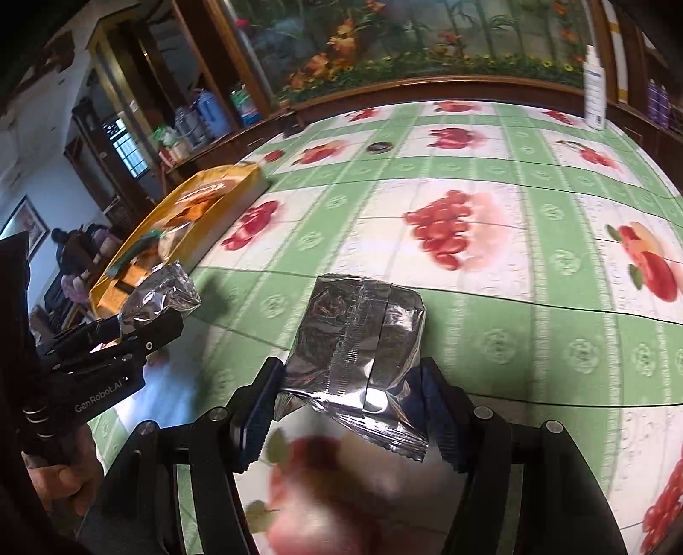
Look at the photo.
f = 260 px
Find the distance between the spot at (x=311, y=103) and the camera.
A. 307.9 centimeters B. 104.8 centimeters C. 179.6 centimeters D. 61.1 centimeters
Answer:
B.
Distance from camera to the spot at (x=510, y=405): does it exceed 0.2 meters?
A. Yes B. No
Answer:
B.
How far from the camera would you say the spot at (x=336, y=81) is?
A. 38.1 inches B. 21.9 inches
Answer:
A.
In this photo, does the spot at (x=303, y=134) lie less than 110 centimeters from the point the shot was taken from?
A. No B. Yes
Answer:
B.
